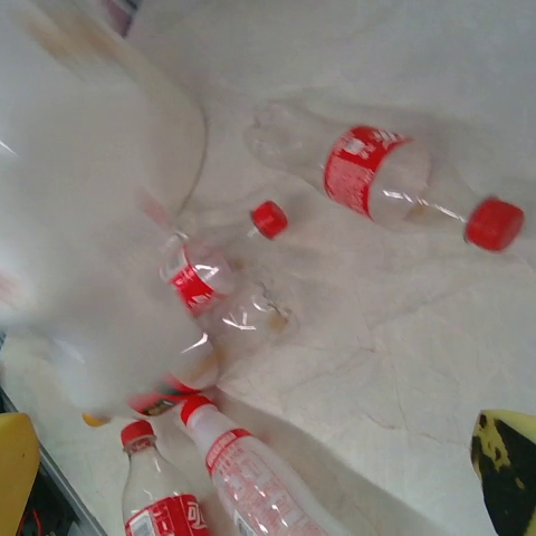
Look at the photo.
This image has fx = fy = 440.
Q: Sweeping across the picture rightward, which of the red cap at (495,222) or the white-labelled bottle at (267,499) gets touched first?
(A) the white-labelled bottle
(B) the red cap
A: A
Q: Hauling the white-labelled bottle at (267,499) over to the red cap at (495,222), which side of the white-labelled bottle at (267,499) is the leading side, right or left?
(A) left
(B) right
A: B
